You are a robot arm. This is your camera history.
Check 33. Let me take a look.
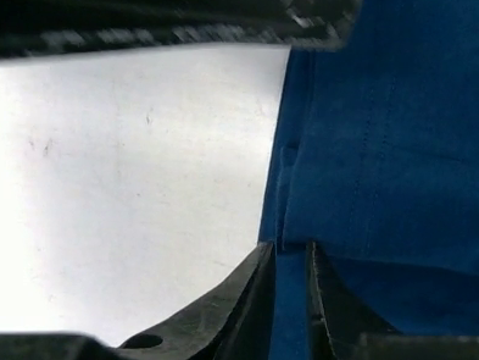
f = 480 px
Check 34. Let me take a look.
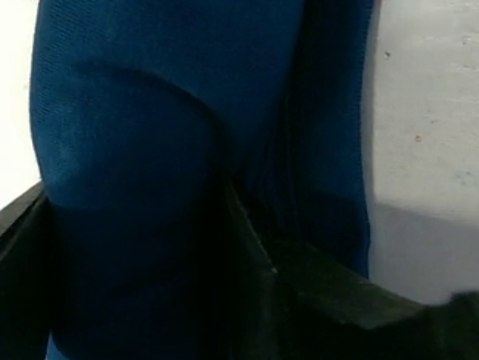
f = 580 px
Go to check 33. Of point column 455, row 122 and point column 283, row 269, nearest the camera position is point column 455, row 122.
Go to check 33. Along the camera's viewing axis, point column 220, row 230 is 18.6 cm out.
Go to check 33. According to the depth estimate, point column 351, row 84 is 14.7 cm from the camera.
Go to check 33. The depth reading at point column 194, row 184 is 18.5 cm.
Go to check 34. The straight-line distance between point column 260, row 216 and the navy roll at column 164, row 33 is 4.0 cm.
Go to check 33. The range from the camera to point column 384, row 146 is 14.3 cm.
